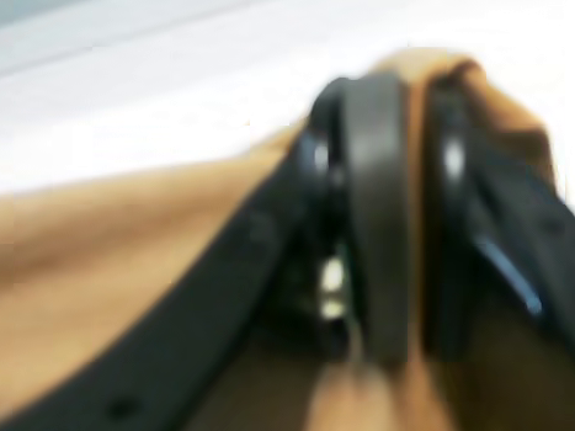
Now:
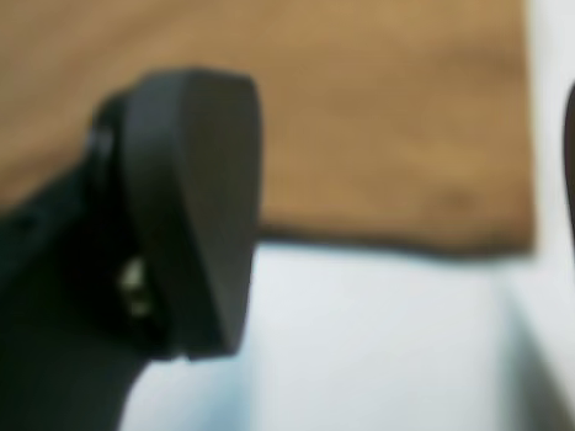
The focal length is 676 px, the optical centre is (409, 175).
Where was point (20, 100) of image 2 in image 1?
out of view
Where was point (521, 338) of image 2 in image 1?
out of view
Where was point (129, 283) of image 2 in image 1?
on the gripper
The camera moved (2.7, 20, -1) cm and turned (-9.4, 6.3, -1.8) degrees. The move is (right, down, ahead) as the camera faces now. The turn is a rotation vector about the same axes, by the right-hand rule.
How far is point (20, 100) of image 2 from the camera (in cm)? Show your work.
Same point in image 1: out of view, so can't triangulate
Depth ≈ 20.1 cm
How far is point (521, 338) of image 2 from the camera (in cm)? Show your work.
Same point in image 1: out of view, so can't triangulate
Depth ≈ 15.1 cm
